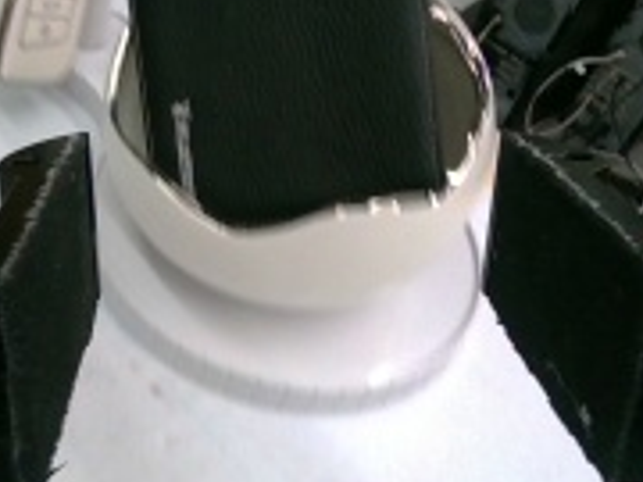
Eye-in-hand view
Find the distance between the point at (5, 12) and the camera. Tell me briefly.
=> 12.2 inches, roughly.
Could you tell me how far apart the white bowl seen at (287, 276) and the black leather wallet seen at (287, 30) really are? Tell me briefly.
=> roughly 3.1 inches
distance from camera to the white bowl seen at (287, 276)? Tell me briefly.
=> Somewhere near 9.4 inches.
